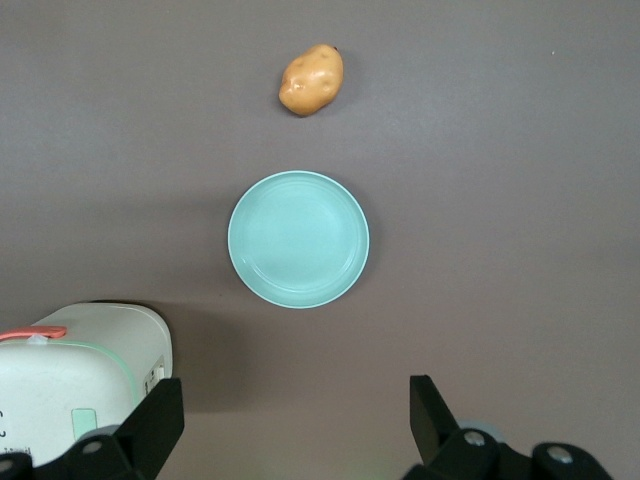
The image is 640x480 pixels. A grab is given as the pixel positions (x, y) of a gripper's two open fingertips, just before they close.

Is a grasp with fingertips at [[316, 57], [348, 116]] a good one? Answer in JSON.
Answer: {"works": false, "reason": "finger_hits_object"}

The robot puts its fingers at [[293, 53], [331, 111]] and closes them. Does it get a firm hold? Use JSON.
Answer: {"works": true}

